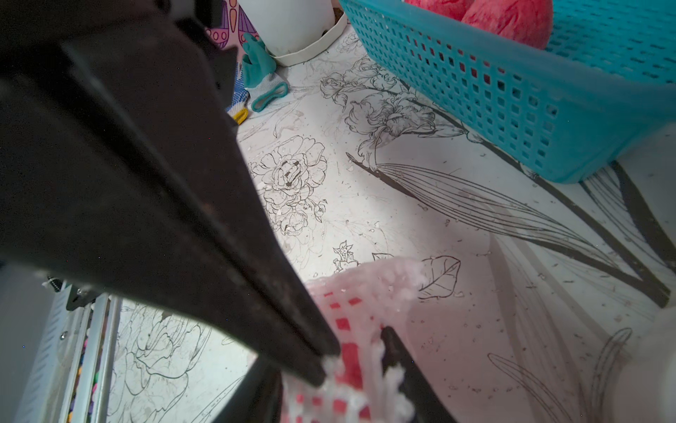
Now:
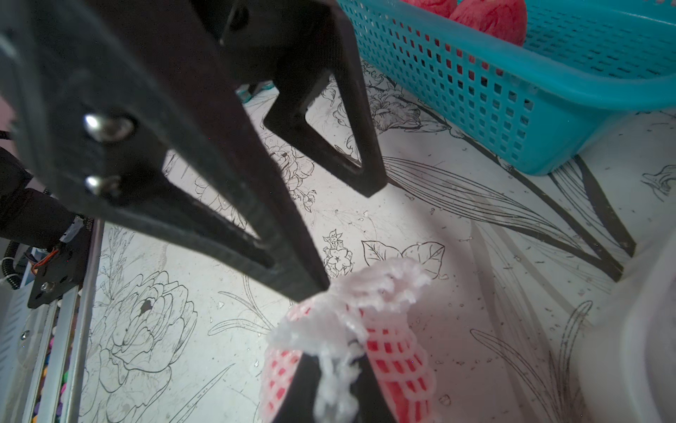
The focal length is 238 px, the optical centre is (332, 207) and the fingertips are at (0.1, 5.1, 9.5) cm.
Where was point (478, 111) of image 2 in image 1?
[496, 116]
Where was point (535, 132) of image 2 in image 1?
[560, 139]
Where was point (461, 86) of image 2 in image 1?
[476, 90]
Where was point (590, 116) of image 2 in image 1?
[625, 121]
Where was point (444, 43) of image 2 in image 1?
[456, 47]
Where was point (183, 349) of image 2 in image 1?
[199, 357]
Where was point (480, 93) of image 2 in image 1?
[498, 97]
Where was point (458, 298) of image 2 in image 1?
[474, 318]
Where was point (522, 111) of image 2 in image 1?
[544, 117]
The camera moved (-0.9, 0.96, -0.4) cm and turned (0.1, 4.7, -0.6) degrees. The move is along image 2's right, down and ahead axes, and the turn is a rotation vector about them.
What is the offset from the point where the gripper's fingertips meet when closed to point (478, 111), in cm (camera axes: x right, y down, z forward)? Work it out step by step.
Match in image 1: (496, 116)
Lens distortion: small, but non-square pixels can throw off triangulation
Depth ≈ 18.3 cm
Right of the camera ≈ 11.3 cm
Down from the camera ≈ -6.9 cm
Offset = (right, down, depth) - fingertips = (11.3, -6.9, 18.3) - (0.1, 5.1, 9.5) = (11.2, -12.0, 8.8) cm
Would the fingertips close on that exact spot? no
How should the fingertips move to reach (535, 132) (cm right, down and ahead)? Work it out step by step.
Match in image 1: (560, 139)
Lens distortion: small
Without the rotation = (560, 139) rotated by (-0.1, -4.7, 0.6) degrees = (526, 146)
Parallax in y = 146 - 132 = 14 px
Pixels from centre = 146 - 207 = -61 px
Depth = (focal length * move down - pixels from centre * move ahead) / parallax = (238 * 0.96 - (-61) * (-0.4)) / 14 = (228.48 - 24.4) / 14 = 204.08 / 14 = 14.6 cm
Right of the camera ≈ 12.5 cm
Down from the camera ≈ -4.3 cm
Offset = (right, down, depth) - fingertips = (12.5, -4.3, 14.6) - (0.1, 5.1, 9.5) = (12.4, -9.4, 5.1) cm
Would the fingertips close on that exact spot? no
